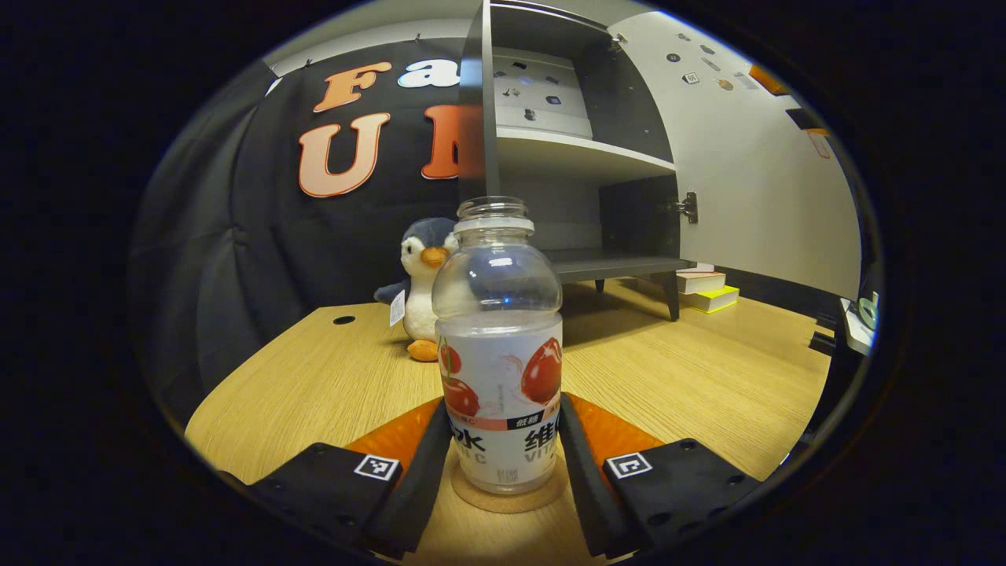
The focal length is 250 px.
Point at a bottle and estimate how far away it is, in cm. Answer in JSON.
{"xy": [497, 288], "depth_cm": 10.1}
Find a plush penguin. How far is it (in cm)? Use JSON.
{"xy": [427, 240], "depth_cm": 31.4}
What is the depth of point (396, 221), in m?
0.633
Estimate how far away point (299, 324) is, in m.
0.470
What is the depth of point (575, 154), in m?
0.308
